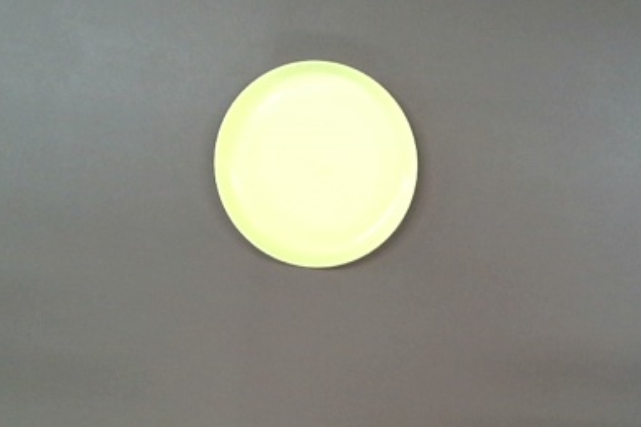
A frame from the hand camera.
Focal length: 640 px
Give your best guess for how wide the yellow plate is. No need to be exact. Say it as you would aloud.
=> Eighteen centimetres
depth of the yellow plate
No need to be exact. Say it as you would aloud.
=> Sixty centimetres
